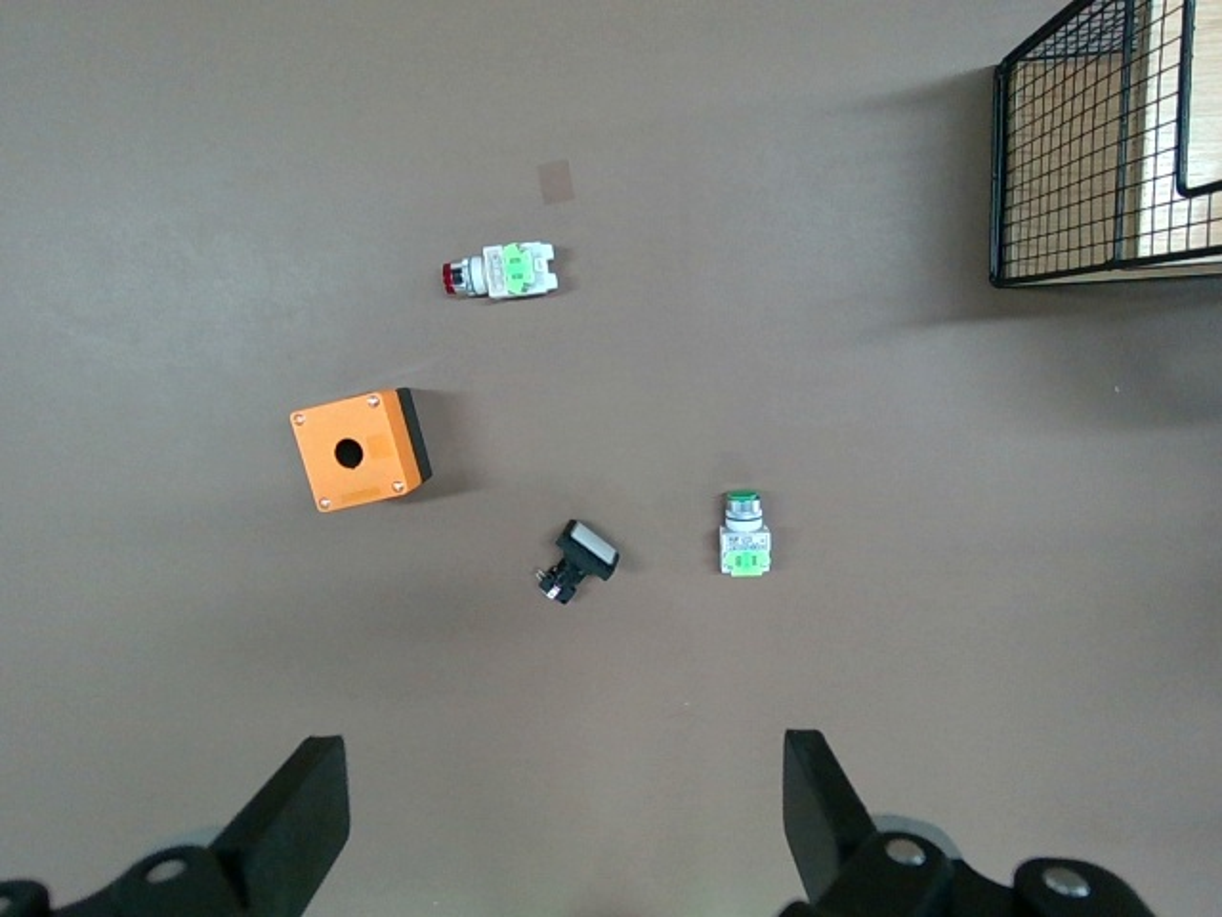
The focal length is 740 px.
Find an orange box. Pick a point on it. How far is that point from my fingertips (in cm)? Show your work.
Where the fingertips would meet: at (570, 746), depth ≈ 16.4 cm
Orange box: at (363, 444), depth ≈ 53.1 cm
Ahead = object depth − fingertip depth = 53.1 − 16.4 = 36.7 cm
Right of the fingertips ≈ -17.1 cm
Down from the fingertips ≈ -7.8 cm
Straight-line distance = √(ahead² + right² + down²) = √(36.7² + (-17.1)² + (-7.8)²) = 41.2 cm
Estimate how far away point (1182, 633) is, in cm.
59.1
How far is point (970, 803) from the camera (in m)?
0.627
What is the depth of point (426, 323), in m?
0.578
